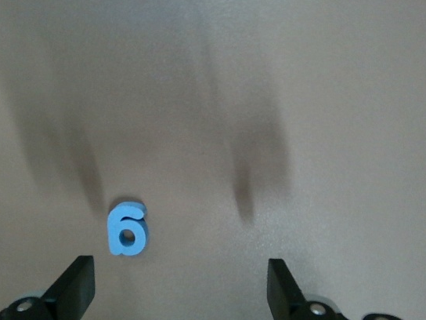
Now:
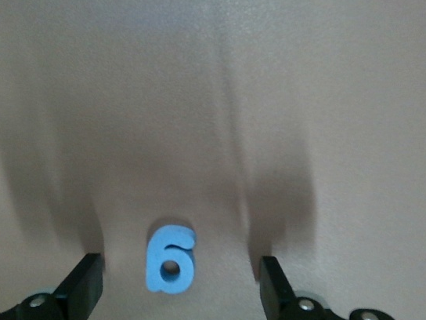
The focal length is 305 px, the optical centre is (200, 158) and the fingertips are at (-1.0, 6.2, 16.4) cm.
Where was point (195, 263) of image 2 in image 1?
[147, 229]
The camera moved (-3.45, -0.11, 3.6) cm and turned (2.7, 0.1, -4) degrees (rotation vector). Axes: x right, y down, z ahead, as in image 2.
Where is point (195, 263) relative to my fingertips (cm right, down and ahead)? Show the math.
Match in image 1: (147, 229)
Lens distortion: small
With the camera's turn undone = (147, 229) rotated by (-2.7, -0.1, 4) degrees = (140, 240)
Disparity in x = 140 − 195 = -55 px
Pixels from centre = 140 − 200 = -60 px
Depth = (focal length × move right − pixels from centre × move ahead) / disparity = (305 × (-3.45) − (-60) × 3.6) / (-55) = (-1052.25 − (-216)) / (-55) = -836.25 / (-55) = 15.2 cm
Right of the camera = (x − centre x) × depth / focal length = (195 − 200) × 15.2 / 305 = -0.2 cm
Down from the camera = (y − centre y) × depth / focal length = (263 − 158) × 15.2 / 305 = 5.2 cm
From the fingertips = (right, down, depth) − fingertips = (-0.2, 5.2, 15.2) − (-1.0, 6.2, 16.4) = (0.8, -1.0, -1.2) cm
Is that point where the fingertips would close? maybe
